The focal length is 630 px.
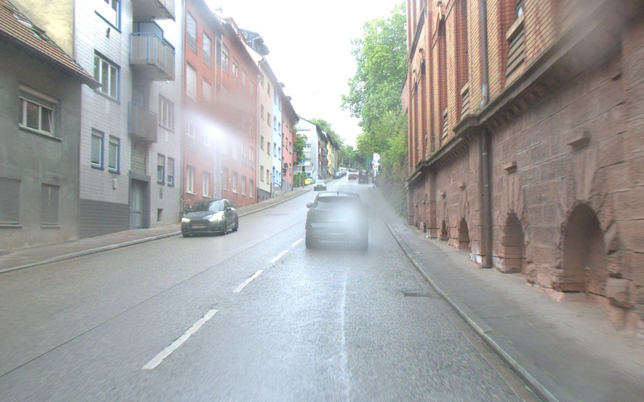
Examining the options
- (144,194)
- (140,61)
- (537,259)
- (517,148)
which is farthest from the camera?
(144,194)

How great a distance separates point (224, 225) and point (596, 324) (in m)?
19.2

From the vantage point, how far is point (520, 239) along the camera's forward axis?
11.8m

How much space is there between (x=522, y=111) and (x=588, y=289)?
325cm

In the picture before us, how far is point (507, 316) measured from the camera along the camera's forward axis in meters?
7.69

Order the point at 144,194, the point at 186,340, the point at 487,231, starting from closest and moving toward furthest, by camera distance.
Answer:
the point at 186,340, the point at 487,231, the point at 144,194

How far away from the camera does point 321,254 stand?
56.8ft

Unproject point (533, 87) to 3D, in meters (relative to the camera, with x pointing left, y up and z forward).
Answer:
(-3.17, 1.62, 9.43)

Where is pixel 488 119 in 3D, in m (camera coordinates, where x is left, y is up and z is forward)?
(-3.19, 1.49, 12.08)

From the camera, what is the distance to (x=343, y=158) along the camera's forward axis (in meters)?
17.4

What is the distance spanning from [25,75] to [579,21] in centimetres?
1580

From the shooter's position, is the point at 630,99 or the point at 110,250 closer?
the point at 630,99

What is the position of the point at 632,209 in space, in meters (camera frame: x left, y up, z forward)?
(-3.08, -0.08, 6.24)

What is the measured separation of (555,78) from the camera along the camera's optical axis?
8506 mm

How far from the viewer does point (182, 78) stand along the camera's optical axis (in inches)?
1329

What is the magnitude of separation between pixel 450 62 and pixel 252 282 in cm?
976

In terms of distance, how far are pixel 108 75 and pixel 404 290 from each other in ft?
58.2

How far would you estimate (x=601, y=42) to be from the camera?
6.96 meters

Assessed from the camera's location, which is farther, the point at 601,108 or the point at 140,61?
the point at 140,61

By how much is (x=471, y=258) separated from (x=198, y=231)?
13.4 m

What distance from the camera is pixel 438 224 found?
2094cm

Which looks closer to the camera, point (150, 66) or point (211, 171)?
point (150, 66)

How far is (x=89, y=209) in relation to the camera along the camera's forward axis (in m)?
22.3
